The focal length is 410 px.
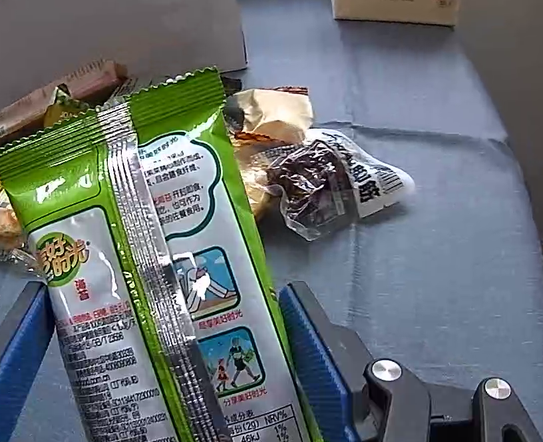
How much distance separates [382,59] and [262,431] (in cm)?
31.8

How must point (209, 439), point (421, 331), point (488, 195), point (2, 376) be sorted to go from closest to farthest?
1. point (2, 376)
2. point (209, 439)
3. point (421, 331)
4. point (488, 195)

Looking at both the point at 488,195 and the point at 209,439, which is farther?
the point at 488,195

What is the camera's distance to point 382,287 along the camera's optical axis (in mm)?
215

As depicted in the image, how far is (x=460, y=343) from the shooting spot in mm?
194

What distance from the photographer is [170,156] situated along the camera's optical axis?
0.110 m

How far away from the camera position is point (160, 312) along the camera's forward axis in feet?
0.332

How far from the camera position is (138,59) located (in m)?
0.306

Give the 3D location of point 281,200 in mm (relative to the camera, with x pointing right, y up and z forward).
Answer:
(6, 11, 218)

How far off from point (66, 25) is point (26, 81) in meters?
0.072

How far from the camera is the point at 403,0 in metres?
0.344

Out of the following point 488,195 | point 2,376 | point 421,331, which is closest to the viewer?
point 2,376

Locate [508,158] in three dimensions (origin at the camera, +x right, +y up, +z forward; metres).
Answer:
(0.176, 0.039, 0.261)

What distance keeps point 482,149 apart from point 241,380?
9.75 inches

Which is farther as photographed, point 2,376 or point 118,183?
point 118,183

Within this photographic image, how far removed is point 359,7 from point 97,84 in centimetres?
25.9

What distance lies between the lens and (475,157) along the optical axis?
10.33 inches

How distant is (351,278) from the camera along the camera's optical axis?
219mm

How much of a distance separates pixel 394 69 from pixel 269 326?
287 mm

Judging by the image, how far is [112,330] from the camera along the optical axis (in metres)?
0.099

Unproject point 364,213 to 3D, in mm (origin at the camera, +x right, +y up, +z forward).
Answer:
(55, 3, 236)

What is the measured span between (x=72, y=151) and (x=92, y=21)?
0.221 metres

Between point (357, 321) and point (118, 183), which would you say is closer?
point (118, 183)
